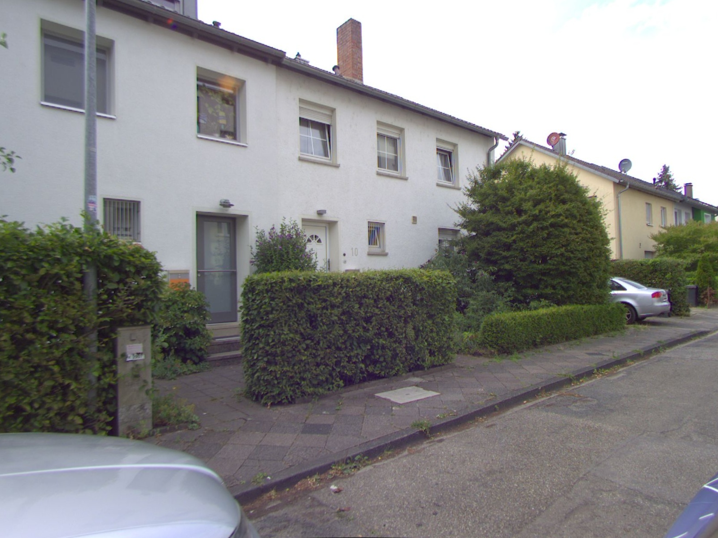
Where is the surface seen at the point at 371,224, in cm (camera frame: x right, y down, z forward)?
(34, -114, 1180)

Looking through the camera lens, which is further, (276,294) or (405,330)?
(405,330)

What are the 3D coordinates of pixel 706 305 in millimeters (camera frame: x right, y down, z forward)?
(13900, 1416, 17819)

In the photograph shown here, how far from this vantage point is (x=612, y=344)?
8.98 meters

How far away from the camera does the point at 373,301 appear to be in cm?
648

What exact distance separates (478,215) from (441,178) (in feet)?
9.36

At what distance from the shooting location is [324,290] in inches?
222

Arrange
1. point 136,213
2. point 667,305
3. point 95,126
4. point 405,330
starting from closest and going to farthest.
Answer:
point 95,126, point 405,330, point 136,213, point 667,305

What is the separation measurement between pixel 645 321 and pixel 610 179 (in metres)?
11.8

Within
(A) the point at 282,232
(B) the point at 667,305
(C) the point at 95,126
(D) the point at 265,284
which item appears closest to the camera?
(C) the point at 95,126

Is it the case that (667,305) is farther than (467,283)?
Yes

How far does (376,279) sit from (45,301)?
3.76 meters

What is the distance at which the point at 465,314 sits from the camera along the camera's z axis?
9792 millimetres

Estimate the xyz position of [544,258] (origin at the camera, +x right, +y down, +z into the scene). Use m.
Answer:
(4.35, -0.24, 10.43)

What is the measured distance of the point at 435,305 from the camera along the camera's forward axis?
271 inches

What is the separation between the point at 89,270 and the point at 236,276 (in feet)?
17.3

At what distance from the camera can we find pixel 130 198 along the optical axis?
25.9 ft

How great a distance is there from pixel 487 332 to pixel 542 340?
1545mm

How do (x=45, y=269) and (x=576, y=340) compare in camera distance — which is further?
(x=576, y=340)

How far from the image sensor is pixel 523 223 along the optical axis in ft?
33.3

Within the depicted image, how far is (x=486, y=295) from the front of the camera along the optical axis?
32.9ft

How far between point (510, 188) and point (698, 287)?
13.3 m

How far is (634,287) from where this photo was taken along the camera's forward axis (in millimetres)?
13231
